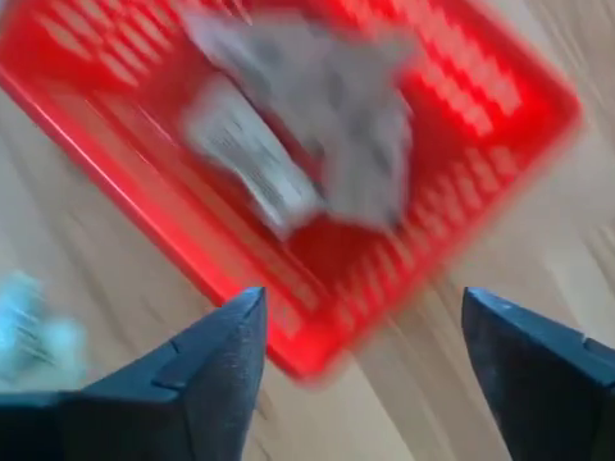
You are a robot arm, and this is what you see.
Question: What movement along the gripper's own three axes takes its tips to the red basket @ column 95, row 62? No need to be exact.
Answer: left: 10 centimeters, up: 6 centimeters and forward: 8 centimeters

